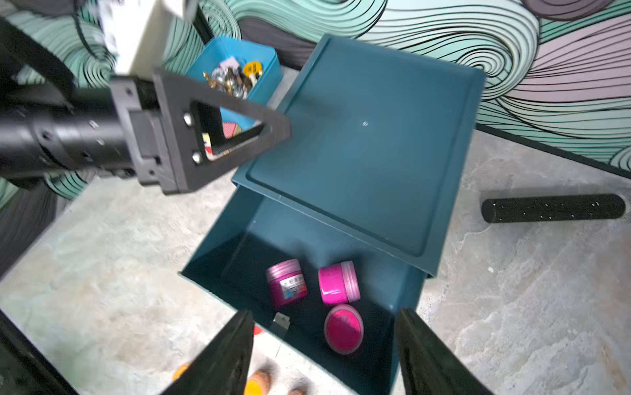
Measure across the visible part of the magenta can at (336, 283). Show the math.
True size ~ 3.6 cm
Endpoints: (320, 288), (356, 279)
Apparent size = sqrt((356 - 320)**2 + (288 - 279)**2) = 37 px
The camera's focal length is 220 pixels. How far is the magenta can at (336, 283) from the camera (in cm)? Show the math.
Distance from the camera = focal length * true size / apparent size = 220 * 3.6 / 37 = 21.4 cm
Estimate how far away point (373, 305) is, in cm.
27.8
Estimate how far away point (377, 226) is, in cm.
17.9
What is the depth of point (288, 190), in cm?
19.8
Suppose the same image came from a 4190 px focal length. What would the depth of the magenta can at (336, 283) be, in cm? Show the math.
Distance from the camera = focal length * true size / apparent size = 4190 * 3.6 / 37 = 407.7 cm
